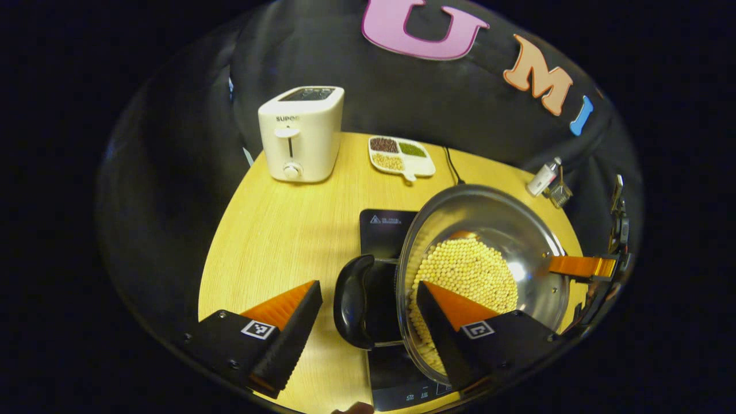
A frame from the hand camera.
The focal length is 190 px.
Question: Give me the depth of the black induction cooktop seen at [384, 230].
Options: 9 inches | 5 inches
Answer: 9 inches

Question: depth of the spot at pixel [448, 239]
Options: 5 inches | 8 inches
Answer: 8 inches

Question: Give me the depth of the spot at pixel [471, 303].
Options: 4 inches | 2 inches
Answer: 4 inches

